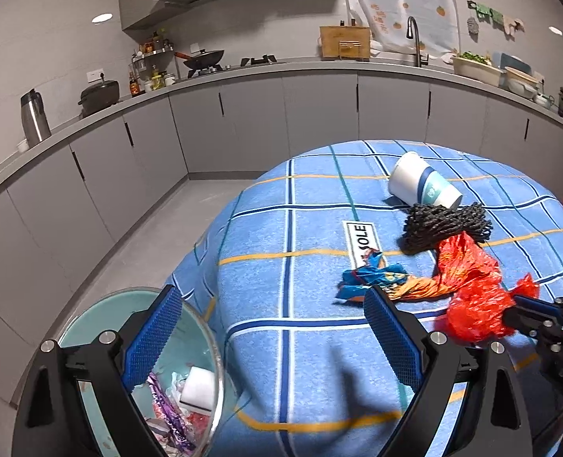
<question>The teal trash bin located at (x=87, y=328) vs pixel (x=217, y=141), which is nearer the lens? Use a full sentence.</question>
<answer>Of the teal trash bin located at (x=87, y=328) and pixel (x=217, y=141), nearest the camera position is the teal trash bin located at (x=87, y=328).</answer>
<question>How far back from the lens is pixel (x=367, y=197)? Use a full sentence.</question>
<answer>The distance between the camera and pixel (x=367, y=197) comes out to 311 mm.</answer>
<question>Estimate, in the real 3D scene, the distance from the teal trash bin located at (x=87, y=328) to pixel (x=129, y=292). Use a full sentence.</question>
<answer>Measured point to point, the teal trash bin located at (x=87, y=328) and pixel (x=129, y=292) are 82 mm apart.</answer>
